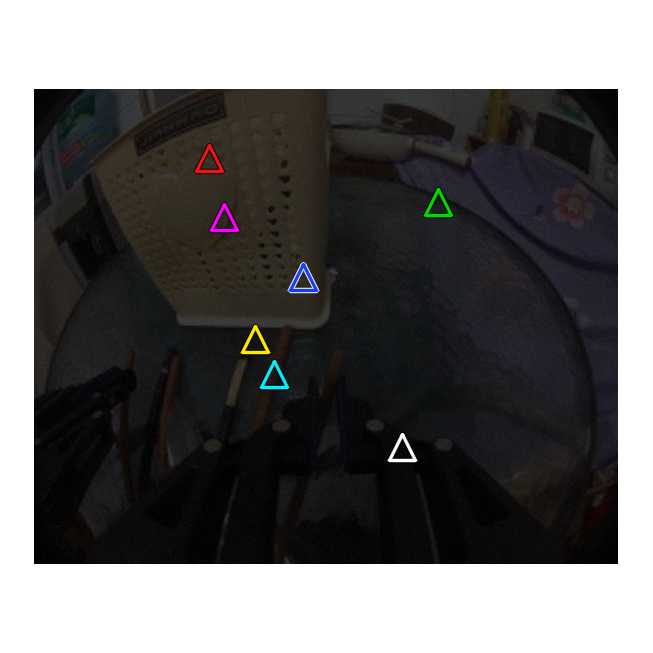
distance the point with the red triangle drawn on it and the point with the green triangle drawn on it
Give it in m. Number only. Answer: 0.410
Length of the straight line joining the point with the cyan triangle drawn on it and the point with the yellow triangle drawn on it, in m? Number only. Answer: 0.035
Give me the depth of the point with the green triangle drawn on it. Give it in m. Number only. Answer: 0.339
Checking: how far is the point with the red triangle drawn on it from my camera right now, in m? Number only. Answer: 0.066
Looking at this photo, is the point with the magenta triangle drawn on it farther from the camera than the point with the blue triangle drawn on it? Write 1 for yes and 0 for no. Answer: 0
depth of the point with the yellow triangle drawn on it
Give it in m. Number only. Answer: 0.156
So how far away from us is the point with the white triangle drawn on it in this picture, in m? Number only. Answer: 0.062
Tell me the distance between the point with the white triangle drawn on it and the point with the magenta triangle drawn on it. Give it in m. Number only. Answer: 0.121
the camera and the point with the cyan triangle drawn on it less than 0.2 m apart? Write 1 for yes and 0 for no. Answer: 1
